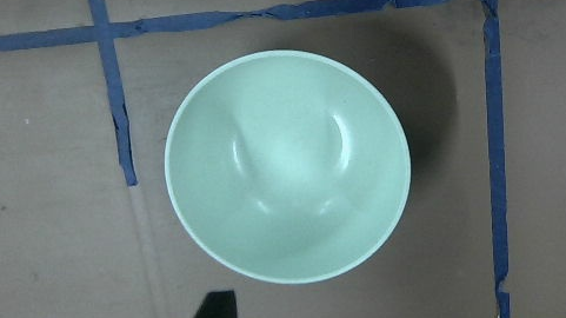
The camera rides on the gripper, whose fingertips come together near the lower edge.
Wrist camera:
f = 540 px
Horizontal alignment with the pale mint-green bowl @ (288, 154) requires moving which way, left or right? Left
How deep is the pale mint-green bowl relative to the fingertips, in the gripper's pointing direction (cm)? 19.5 cm
